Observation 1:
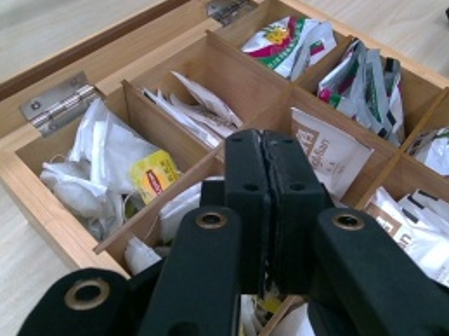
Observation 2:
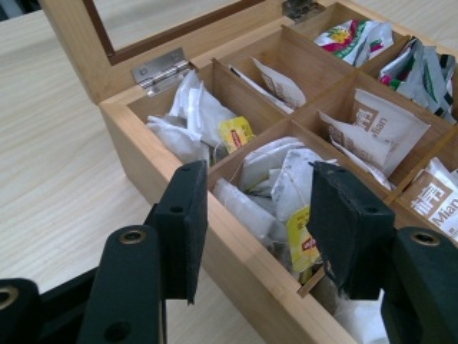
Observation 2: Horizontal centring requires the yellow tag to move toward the left.
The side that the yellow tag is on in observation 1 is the left.
